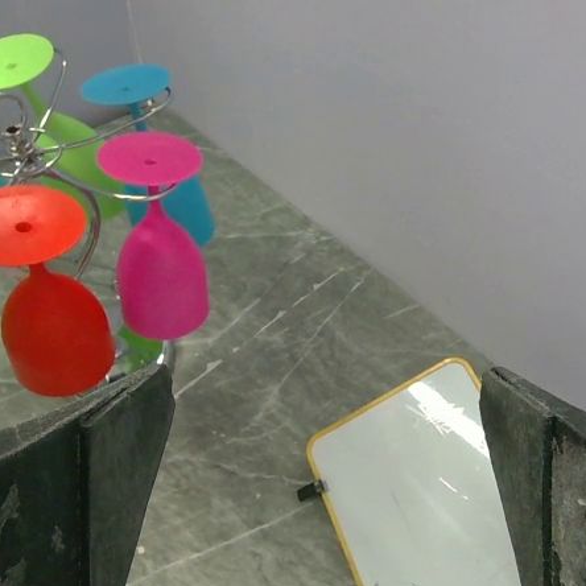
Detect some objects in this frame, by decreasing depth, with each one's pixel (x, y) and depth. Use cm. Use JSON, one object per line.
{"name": "pink plastic wine glass", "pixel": [161, 272], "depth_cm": 44.5}
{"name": "blue plastic wine glass", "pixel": [130, 86], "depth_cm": 44.1}

